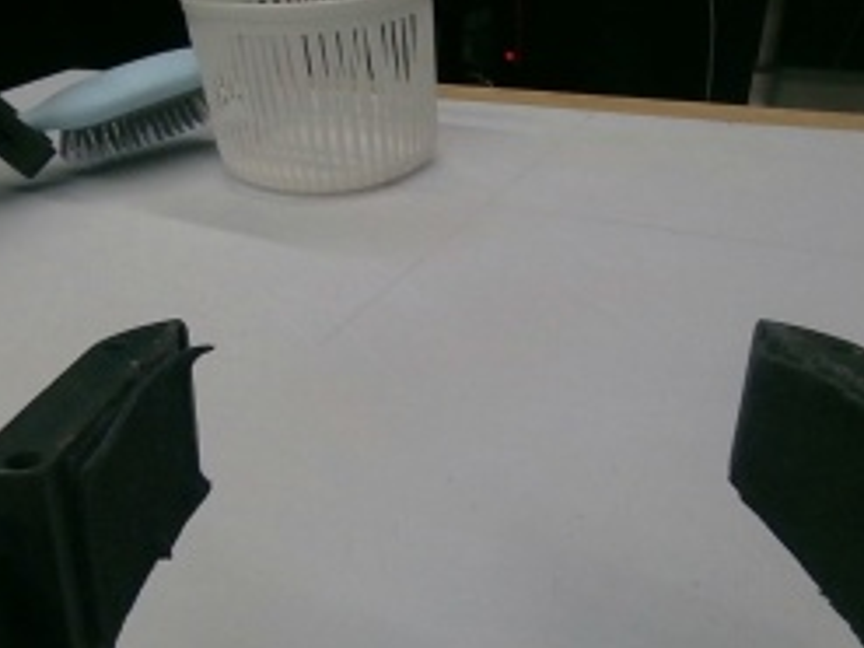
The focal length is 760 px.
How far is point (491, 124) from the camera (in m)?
0.470
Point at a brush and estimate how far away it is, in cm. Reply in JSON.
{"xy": [131, 106], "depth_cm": 42.9}
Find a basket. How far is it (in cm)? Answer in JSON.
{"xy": [316, 40], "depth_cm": 34.2}
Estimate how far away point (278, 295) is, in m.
0.310
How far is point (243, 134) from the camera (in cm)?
39.0
